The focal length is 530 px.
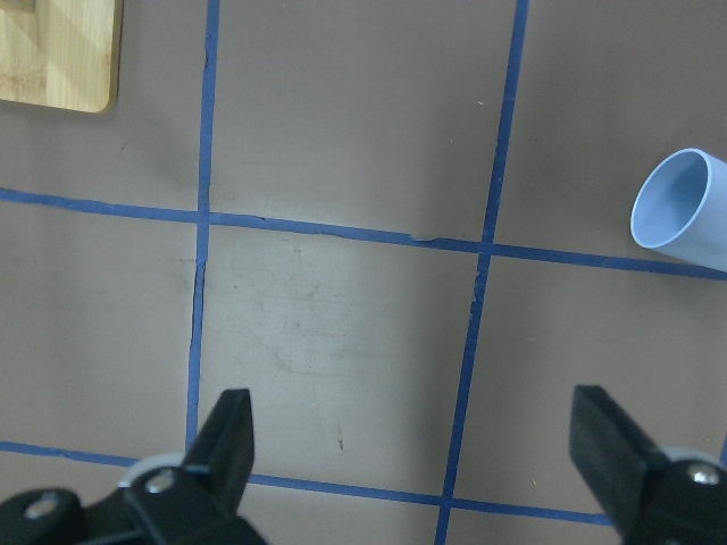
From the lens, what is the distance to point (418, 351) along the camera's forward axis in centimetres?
45.4

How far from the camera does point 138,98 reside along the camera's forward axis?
431mm

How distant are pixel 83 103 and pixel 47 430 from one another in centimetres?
29.1

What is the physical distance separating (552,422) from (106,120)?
457 millimetres

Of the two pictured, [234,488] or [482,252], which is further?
[482,252]

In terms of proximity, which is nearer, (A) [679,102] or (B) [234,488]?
(B) [234,488]

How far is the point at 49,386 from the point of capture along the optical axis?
1.541 feet

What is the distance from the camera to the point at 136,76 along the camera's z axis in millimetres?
429

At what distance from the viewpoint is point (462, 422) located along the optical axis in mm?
462

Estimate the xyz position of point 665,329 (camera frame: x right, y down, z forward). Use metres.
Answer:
(0.252, 0.047, 0.445)

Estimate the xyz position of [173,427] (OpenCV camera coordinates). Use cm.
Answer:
(-17.3, 13.7, 47.2)

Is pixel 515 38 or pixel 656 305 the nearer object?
pixel 515 38

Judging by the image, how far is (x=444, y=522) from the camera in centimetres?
47.7

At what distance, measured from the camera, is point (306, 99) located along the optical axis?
427mm

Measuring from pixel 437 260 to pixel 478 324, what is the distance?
6.5 cm

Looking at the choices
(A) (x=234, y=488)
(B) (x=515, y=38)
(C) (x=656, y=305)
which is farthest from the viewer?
(C) (x=656, y=305)

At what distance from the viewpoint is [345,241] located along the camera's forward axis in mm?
443

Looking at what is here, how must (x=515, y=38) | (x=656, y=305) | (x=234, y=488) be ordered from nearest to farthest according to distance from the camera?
(x=234, y=488) → (x=515, y=38) → (x=656, y=305)

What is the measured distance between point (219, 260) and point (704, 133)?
0.41m

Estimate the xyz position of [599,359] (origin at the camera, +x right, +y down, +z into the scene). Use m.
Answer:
(0.199, 0.072, 0.450)

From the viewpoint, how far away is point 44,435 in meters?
0.48

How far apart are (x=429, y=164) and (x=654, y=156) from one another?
0.596 feet

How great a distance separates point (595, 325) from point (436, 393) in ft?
0.48
